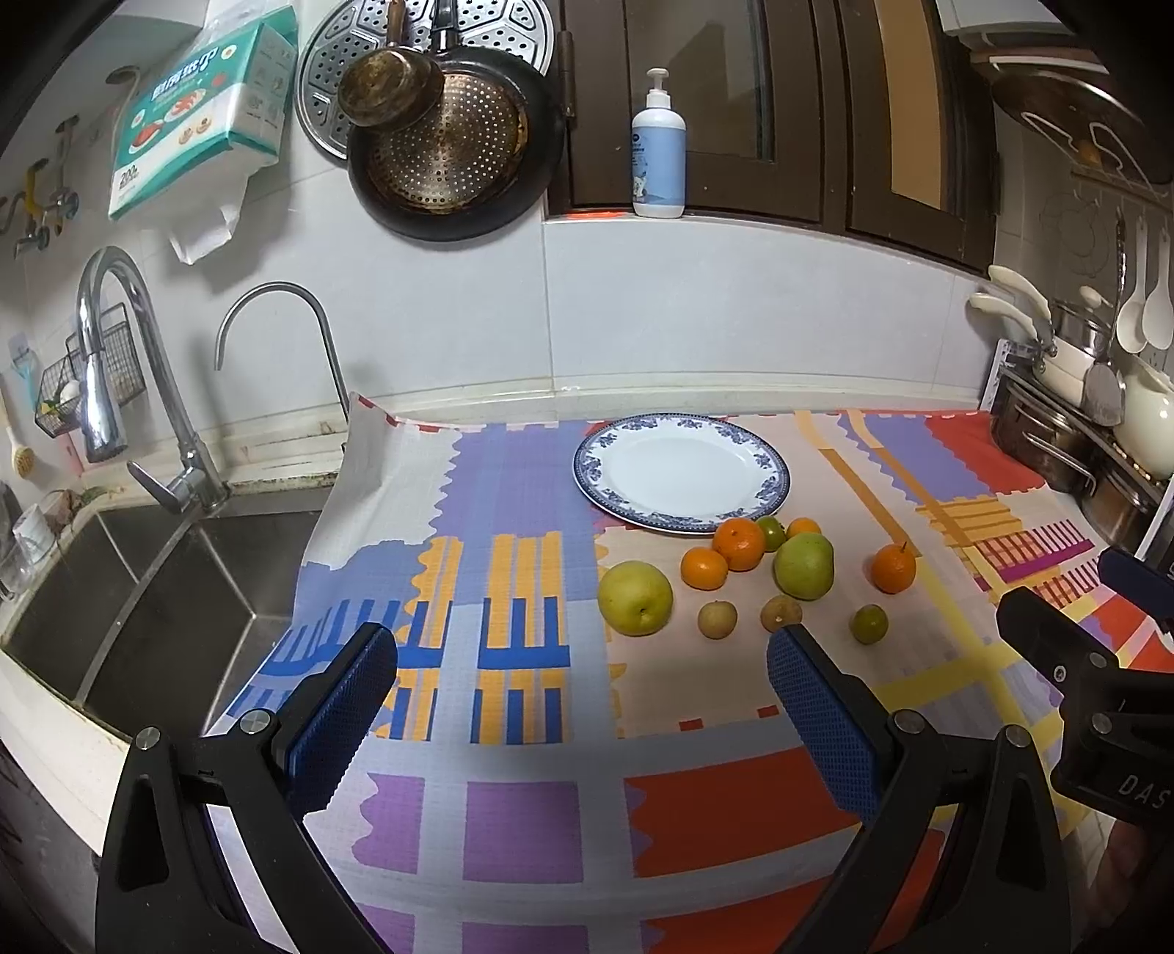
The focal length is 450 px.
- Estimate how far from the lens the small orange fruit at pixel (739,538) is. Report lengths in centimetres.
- 33 cm
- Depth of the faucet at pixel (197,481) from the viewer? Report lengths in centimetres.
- 44 cm
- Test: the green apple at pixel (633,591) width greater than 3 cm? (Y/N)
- Y
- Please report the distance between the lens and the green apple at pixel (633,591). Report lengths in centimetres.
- 28 cm
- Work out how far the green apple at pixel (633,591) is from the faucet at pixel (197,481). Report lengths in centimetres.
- 57 cm
